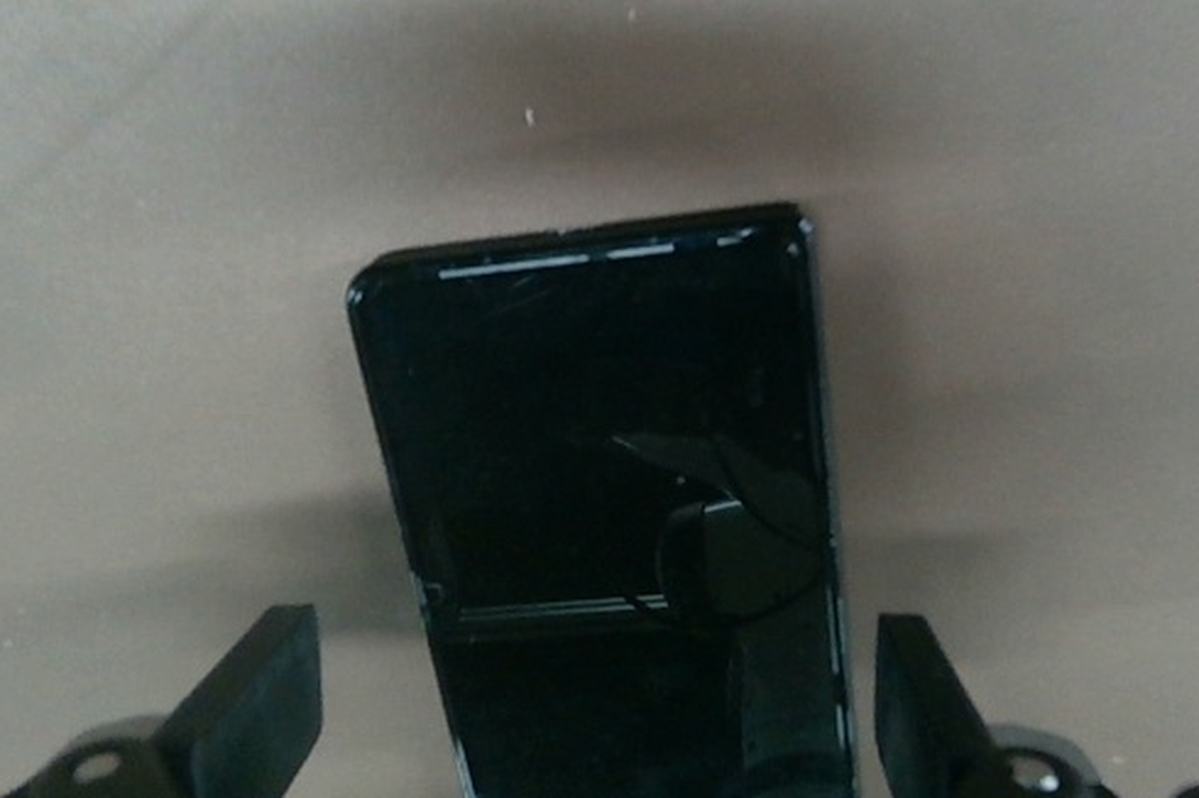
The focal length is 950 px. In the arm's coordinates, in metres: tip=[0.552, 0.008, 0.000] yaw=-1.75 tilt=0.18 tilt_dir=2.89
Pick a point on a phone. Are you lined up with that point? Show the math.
Phone: at (615, 507)
Where the gripper would land: (606, 634)
Error right in the picture ≈ 0.003 m
Error up in the picture ≈ 0.028 m
Picture right, in the arm's axes = (cos(yaw), sin(yaw)) = (cos(-1.75), sin(-1.75)) = (-0.178, -0.984)
Picture up, in the arm's axes = (-sin(yaw), cos(yaw)) = (0.984, -0.178)
Move = error right · picture right + error up · picture up = 0.003 · (-0.178, -0.984) + 0.028 · (0.984, -0.178) = (0.027, -0.008) m
Target = tip + move = (0.552, 0.008) + (0.027, -0.008) = (0.579, 0.000) m
Distance to move = √(0.027² + (-0.008)²) = 0.028 m
Lined up (within 0.02 m)? 0.028 ≥ 0.02, so no
